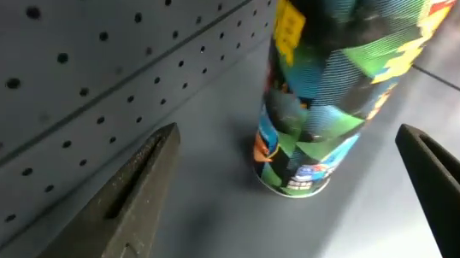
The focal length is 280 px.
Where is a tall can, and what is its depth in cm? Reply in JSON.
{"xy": [352, 35], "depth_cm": 10.0}
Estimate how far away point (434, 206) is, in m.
0.09
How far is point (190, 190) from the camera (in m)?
0.20
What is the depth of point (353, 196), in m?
0.21
